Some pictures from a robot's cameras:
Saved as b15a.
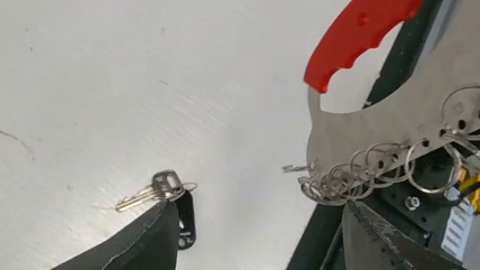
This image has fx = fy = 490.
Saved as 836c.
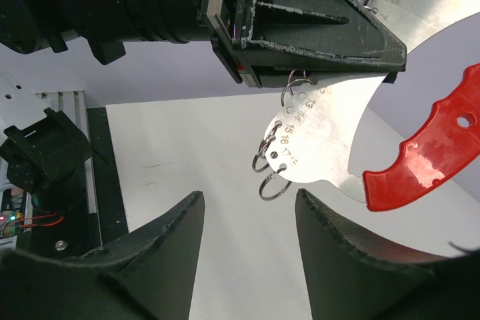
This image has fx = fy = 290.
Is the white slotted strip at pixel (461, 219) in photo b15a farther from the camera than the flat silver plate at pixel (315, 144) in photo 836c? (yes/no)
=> yes
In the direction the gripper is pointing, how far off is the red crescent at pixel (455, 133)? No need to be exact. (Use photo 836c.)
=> 1 centimeter
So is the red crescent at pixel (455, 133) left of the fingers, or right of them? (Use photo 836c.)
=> right
